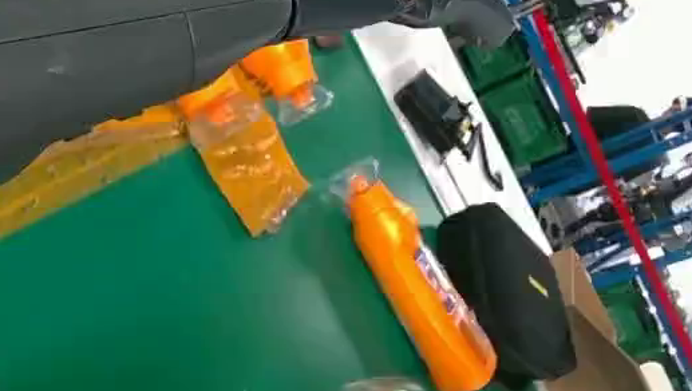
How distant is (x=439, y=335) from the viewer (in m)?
0.643

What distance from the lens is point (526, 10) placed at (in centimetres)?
249.1

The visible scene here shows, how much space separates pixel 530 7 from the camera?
248.7 centimetres

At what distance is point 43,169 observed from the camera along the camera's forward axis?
38.3cm
